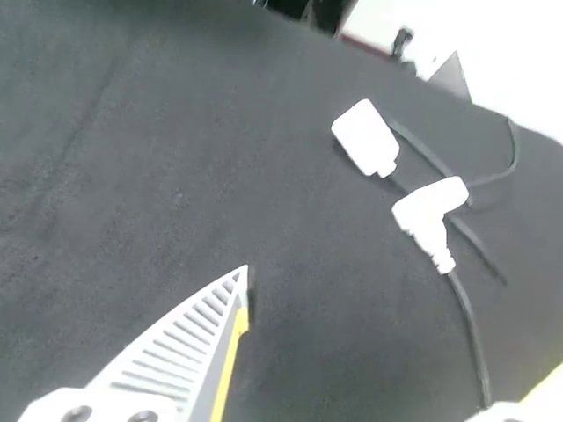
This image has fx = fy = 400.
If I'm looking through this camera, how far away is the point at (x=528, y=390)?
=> It's 0.261 m away.
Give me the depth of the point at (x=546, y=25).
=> Estimated at 0.880 m.
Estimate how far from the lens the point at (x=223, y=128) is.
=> Depth: 0.276 m.
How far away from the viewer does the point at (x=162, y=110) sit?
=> 0.265 m or so.
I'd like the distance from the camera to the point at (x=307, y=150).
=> About 0.295 m.
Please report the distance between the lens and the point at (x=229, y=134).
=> 0.275 m.
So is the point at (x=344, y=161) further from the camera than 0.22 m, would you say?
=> Yes
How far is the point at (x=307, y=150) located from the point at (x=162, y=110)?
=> My estimate is 0.106 m.
